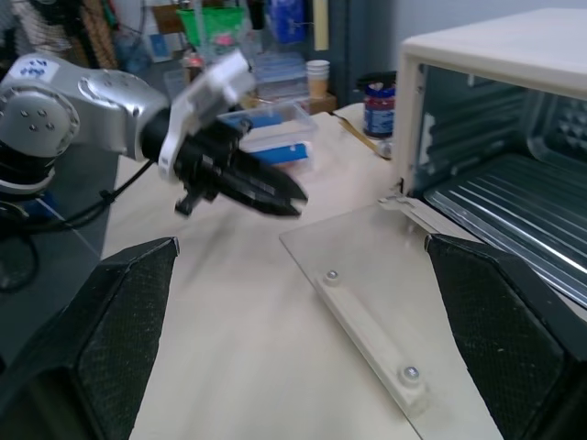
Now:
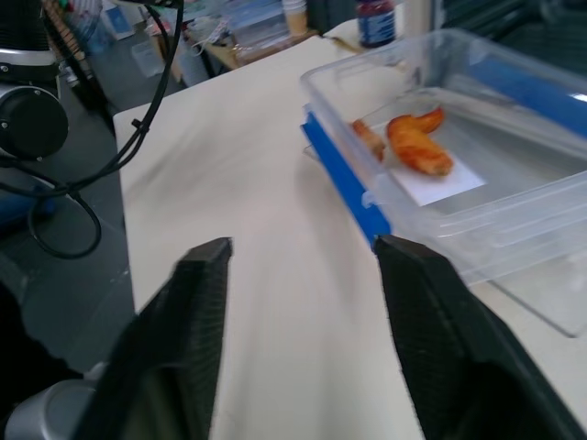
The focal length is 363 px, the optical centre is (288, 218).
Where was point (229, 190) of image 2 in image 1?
[204, 258]
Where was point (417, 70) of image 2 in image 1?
[402, 180]
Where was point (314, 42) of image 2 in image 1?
[324, 118]
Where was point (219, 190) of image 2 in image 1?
[194, 256]
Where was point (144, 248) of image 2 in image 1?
hidden
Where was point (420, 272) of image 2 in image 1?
on the gripper
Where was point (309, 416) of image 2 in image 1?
out of view
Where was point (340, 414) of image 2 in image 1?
out of view
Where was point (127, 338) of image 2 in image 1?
on the gripper
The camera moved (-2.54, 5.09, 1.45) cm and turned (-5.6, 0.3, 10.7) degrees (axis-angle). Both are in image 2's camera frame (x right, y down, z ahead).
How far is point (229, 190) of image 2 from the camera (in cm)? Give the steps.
Match in image 1: (204, 258)
Lens distortion: small
With the camera's turn undone = (204, 258) rotated by (5.6, -0.3, -10.7) degrees = (208, 238)
Shift in y = 238 - 190 = 48 px
Pixels from centre = 238 - 218 = 20 px
Depth = (focal length * move down - pixels from centre * move ahead) / shift = (363 * 5.09 - 20 * 1.45) / 48 = (1847.67 - 29) / 48 = 1818.67 / 48 = 37.9 cm
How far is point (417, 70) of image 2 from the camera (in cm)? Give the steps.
Match in image 1: (402, 180)
Lens distortion: small
With the camera's turn undone = (402, 180) rotated by (5.6, -0.3, -10.7) degrees = (389, 123)
Shift in y = 123 - 70 = 53 px
Pixels from centre = 123 - 218 = -95 px
Depth = (focal length * move down - pixels from centre * move ahead) / shift = (363 * 5.09 - (-95) * 1.45) / 53 = (1847.67 - (-137.75)) / 53 = 1985.42 / 53 = 37.5 cm
